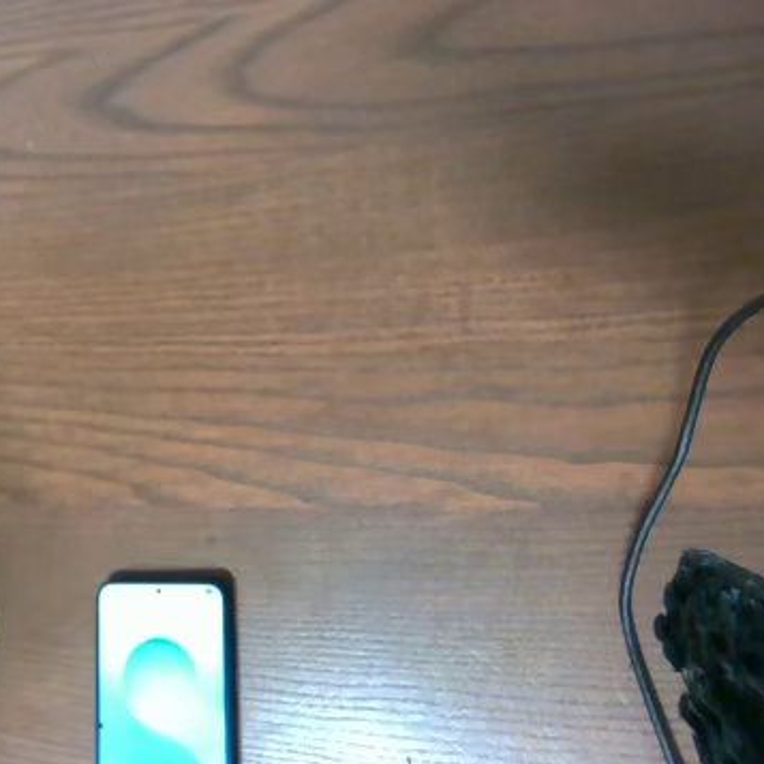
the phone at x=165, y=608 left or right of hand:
Left
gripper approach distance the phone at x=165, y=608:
0.203 metres
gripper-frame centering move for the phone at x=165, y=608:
Left: 0.065 metres; down: 0.182 metres
